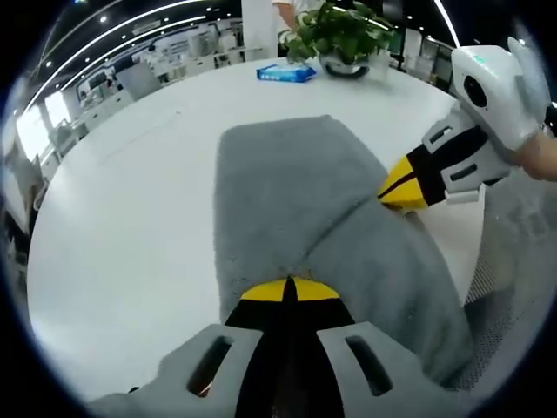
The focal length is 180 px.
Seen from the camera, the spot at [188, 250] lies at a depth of 0.14 metres.
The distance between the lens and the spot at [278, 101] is 0.36 metres.
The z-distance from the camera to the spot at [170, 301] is 0.11 metres.
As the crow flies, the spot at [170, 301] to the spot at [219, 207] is 0.10 metres.
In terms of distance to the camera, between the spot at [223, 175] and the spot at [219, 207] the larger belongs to the spot at [223, 175].
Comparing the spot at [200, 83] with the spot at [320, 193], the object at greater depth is the spot at [200, 83].
